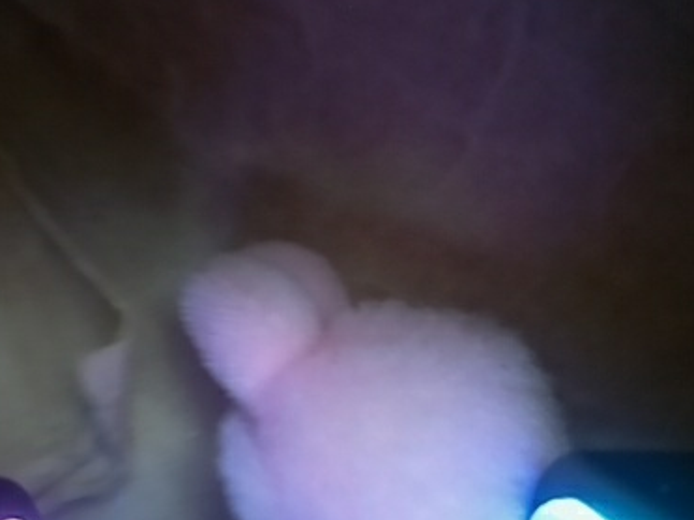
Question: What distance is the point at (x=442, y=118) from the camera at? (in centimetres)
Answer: Somewhere near 9.9 centimetres.

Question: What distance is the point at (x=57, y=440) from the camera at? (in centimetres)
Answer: Somewhere near 7.9 centimetres.

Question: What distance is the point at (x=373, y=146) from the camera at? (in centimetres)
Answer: Somewhere near 9.8 centimetres.

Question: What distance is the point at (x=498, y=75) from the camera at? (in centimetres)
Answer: Somewhere near 10.0 centimetres.

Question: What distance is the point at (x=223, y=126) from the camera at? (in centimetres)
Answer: Somewhere near 9.6 centimetres.

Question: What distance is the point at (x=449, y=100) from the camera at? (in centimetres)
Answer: Somewhere near 9.9 centimetres.

